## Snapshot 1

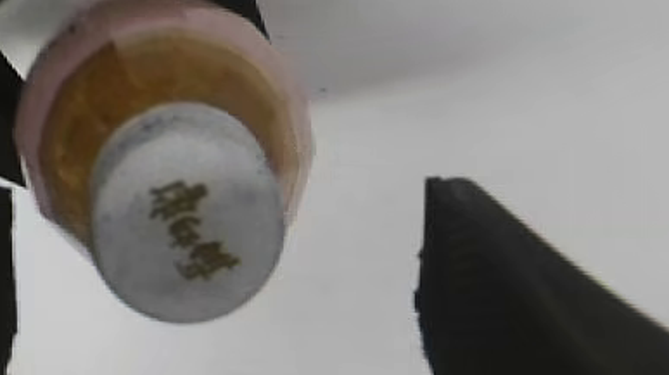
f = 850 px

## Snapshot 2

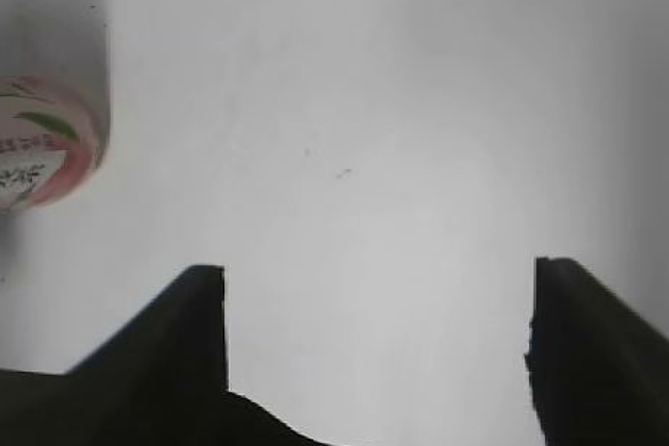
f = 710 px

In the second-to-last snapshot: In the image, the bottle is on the left.
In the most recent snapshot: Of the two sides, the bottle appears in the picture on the left.
